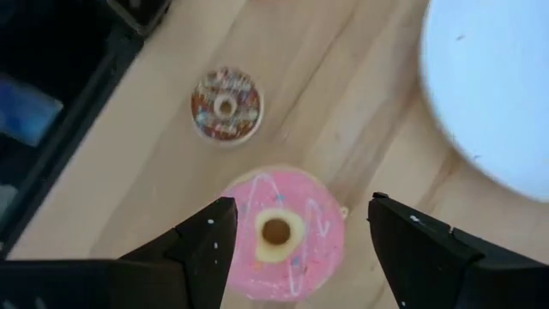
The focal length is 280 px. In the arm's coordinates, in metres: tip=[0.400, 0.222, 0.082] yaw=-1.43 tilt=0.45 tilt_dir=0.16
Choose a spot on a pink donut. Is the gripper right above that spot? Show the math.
Pink donut: at (279, 232)
Spot straight below the gripper: (295, 196)
Offset right in the picture ≈ -0.008 m
Offset up in the picture ≈ -0.023 m
Picture right, in the arm's axes = (cos(yaw), sin(yaw)) = (cos(-1.43), sin(-1.43)) = (0.140, -0.990)
Picture up, in the arm's axes = (-sin(yaw), cos(yaw)) = (0.990, 0.140)
Move = offset right × picture right + offset up × picture up = -0.008 × (0.140, -0.990) + (-0.023) × (0.990, 0.140) = (-0.024, 0.005) m
Goal = tip + move = (0.400, 0.222) + (-0.024, 0.005) = (0.376, 0.227) m
Distance to move = √((-0.024)² + 0.005²) = 0.025 m
Lined up (within 0.02 m)? 0.025 ≥ 0.02, so no
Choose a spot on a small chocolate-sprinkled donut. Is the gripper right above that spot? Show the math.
Small chocolate-sprinkled donut: at (225, 105)
Spot straight below the gripper: (295, 196)
Offset right in the picture ≈ -0.043 m
Offset up in the picture ≈ 0.056 m
Picture right, in the arm's axes = (cos(yaw), sin(yaw)) = (cos(-1.43), sin(-1.43)) = (0.140, -0.990)
Picture up, in the arm's axes = (-sin(yaw), cos(yaw)) = (0.990, 0.140)
Move = offset right × picture right + offset up × picture up = -0.043 × (0.140, -0.990) + 0.056 × (0.990, 0.140) = (0.049, 0.050) m
Goal = tip + move = (0.400, 0.222) + (0.049, 0.050) = (0.449, 0.272) m
Distance to move = √(0.049² + 0.050²) = 0.070 m
Lined up (within 0.02 m)? 0.070 ≥ 0.02, so no
